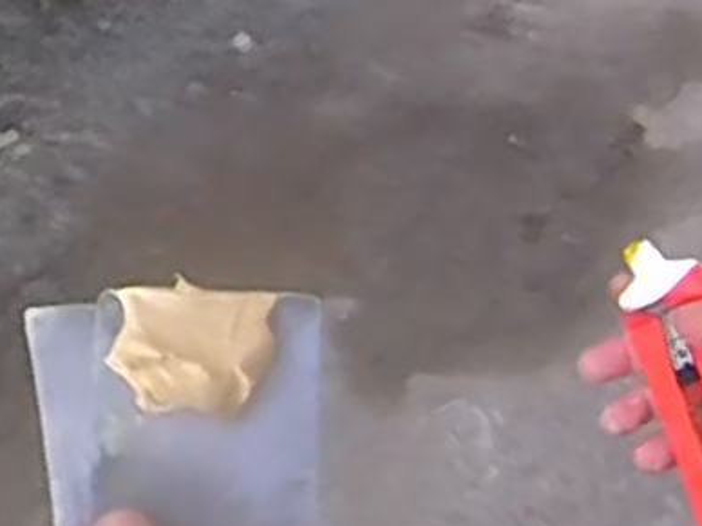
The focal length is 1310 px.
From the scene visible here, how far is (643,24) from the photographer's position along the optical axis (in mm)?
1231

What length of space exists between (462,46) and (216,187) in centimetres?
27.4

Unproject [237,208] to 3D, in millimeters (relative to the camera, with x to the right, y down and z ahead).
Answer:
(-96, -47, 1145)

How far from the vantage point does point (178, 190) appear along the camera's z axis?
1.160 meters

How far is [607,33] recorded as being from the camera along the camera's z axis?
123.2 centimetres

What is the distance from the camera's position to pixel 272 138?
1.175 m

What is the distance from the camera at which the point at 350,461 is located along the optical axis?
1.001 metres

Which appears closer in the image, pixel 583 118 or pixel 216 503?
pixel 216 503

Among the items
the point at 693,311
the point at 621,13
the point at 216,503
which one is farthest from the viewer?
the point at 621,13

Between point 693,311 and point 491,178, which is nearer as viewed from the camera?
point 693,311

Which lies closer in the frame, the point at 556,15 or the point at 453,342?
the point at 453,342

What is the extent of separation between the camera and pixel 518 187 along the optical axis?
112.4 cm

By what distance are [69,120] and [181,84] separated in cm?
10.4

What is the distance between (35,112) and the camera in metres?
1.216

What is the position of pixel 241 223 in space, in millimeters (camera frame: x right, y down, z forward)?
(-92, -34, 1136)

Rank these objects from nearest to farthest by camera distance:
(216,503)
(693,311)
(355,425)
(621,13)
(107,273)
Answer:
(216,503)
(693,311)
(355,425)
(107,273)
(621,13)

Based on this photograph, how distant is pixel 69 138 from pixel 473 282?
15.45 inches

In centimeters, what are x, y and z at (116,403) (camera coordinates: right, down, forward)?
(-7.6, 4.6, 43.9)

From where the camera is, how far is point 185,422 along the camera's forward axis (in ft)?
1.430

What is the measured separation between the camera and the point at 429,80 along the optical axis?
1214mm

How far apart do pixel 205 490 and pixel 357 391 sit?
608 mm

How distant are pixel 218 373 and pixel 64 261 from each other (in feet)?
2.423

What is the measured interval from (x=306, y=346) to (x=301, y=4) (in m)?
0.867
